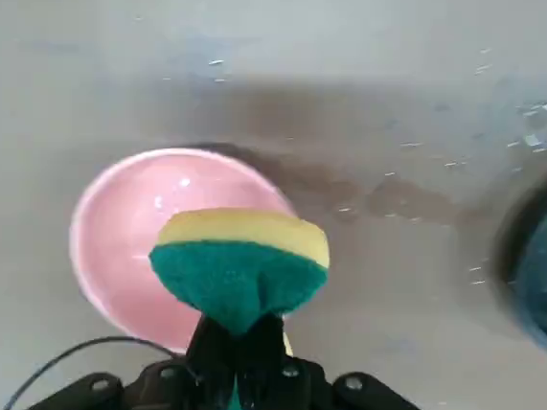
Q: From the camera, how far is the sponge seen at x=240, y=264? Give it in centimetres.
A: 13.3 centimetres.
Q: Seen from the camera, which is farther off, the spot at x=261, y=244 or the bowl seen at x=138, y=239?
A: The bowl seen at x=138, y=239.
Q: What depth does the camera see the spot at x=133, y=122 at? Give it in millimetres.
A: 239 millimetres.
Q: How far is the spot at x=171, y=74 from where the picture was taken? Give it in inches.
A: 9.0 inches.
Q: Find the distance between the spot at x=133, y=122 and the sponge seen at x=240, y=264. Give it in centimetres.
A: 15.2 centimetres.
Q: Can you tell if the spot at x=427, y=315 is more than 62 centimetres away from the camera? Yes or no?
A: No.
